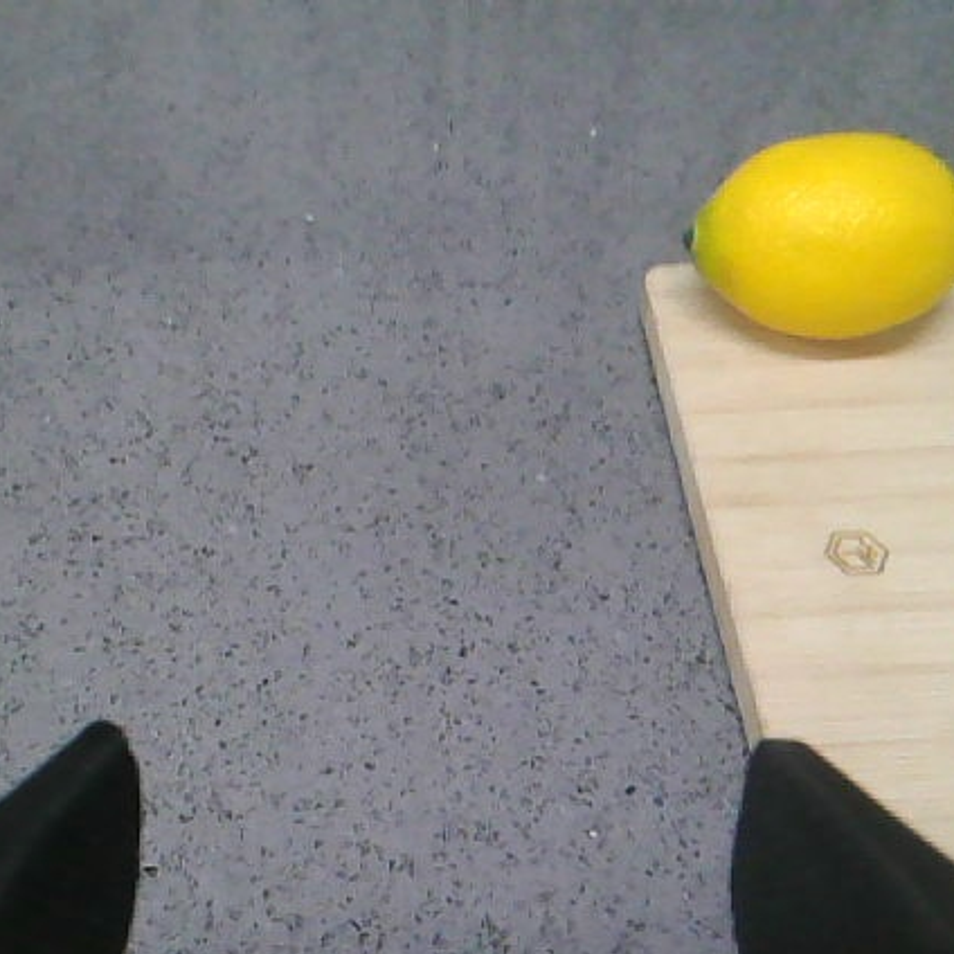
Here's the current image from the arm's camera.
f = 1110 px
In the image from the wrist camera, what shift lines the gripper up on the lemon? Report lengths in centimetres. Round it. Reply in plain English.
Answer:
Roughly 12 cm right and 3 cm up.
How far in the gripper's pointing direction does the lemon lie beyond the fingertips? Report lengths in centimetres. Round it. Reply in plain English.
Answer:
About 24 cm.
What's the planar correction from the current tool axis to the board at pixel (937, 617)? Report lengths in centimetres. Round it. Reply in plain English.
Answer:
You'd move 14 cm right and 7 cm down.
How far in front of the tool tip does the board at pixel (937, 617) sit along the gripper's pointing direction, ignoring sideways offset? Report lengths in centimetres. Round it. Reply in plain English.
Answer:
I'd say 18 cm.
